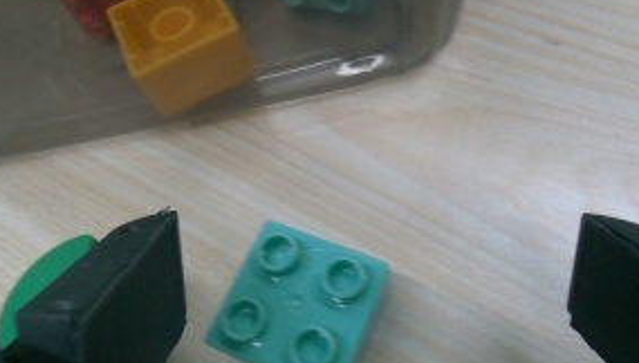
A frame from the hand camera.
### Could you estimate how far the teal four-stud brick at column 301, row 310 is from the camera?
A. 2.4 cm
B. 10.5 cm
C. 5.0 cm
B. 10.5 cm

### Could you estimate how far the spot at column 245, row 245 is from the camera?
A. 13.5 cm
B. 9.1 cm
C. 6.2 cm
A. 13.5 cm

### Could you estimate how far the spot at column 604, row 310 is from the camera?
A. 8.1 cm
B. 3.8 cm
A. 8.1 cm

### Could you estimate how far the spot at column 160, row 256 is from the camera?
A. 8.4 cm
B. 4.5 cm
A. 8.4 cm

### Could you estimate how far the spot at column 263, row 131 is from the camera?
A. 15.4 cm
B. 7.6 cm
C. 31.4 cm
A. 15.4 cm

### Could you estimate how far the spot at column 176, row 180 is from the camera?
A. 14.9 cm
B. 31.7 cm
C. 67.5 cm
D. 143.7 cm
A. 14.9 cm

